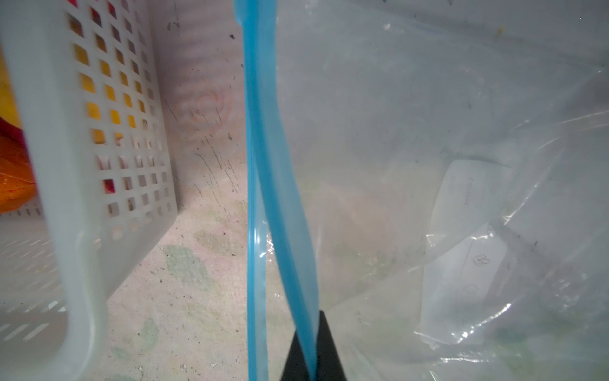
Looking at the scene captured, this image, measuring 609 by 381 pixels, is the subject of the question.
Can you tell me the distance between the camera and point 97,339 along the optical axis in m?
0.080

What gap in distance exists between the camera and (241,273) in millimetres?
189

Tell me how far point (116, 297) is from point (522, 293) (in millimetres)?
356

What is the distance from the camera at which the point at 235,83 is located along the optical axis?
0.530 feet

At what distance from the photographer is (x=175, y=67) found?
162mm

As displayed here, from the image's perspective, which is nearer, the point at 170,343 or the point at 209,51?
the point at 209,51

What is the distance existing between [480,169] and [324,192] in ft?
0.380

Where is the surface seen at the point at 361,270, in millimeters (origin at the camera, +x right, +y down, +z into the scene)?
(43, 55, 179)

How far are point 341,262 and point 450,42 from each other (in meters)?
0.168

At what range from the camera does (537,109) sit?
14.9 cm

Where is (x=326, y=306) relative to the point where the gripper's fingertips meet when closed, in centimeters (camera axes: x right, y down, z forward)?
(1.6, 3.7, 9.3)

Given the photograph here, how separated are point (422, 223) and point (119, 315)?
289 millimetres

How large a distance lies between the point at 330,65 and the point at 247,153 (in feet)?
0.285

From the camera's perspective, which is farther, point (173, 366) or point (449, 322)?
point (173, 366)

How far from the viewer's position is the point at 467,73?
0.149 meters

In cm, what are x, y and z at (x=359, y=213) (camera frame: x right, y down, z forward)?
(4.0, 1.1, 17.1)

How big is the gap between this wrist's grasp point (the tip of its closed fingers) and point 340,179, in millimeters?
101

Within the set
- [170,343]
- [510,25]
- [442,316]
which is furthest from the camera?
[170,343]

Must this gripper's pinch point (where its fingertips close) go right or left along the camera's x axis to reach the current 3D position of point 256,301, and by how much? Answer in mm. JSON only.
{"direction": "left", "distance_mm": 46}

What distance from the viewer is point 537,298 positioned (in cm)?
17.1

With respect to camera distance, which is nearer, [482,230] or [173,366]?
[482,230]

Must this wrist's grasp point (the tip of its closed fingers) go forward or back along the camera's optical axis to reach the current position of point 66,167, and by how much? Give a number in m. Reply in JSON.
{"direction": "back", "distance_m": 0.024}

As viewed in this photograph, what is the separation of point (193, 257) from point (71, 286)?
118 mm

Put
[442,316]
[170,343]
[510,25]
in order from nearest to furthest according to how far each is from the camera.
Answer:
1. [510,25]
2. [442,316]
3. [170,343]

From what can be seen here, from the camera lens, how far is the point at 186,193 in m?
0.180

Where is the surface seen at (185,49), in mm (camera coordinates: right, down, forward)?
(-92, -104, 160)

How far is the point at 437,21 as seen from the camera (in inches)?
5.70
